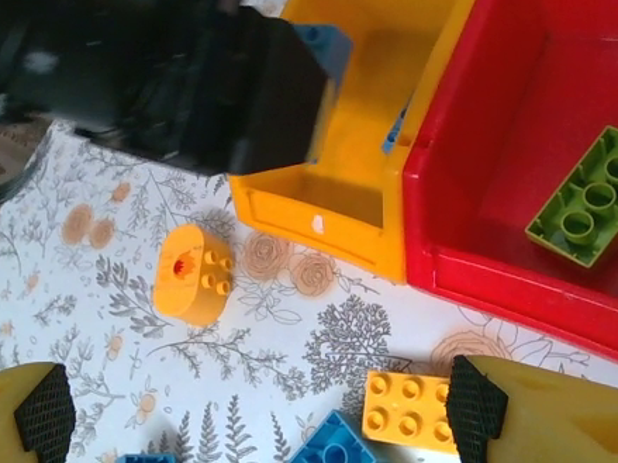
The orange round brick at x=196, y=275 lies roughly 26.2 cm from the fingertips.
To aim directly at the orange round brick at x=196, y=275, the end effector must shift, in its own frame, down.
